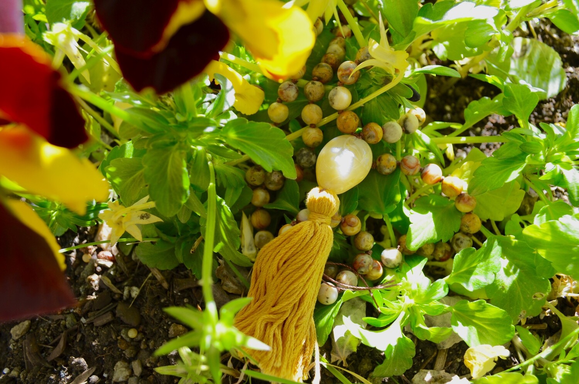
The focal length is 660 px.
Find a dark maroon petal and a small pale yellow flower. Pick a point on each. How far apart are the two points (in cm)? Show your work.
Dark maroon petal: at (176, 56), depth ~ 16.7 cm
Small pale yellow flower: at (384, 54), depth ~ 21.3 cm
Offset in the image plane ~ 6.0 cm
Depth offset = 21.3 - 16.7 = 4.6 cm
Total distance = sqrt(offset in the image plane**2 + depth offset**2) = sqrt(6.0**2 + 4.6**2) = 7.6 cm
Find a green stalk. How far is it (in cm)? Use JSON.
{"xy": [210, 245], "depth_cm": 18.0}
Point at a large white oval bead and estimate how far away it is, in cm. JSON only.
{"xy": [343, 163], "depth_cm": 23.9}
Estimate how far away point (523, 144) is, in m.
0.238
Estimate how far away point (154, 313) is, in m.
0.273
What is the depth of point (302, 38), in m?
0.159
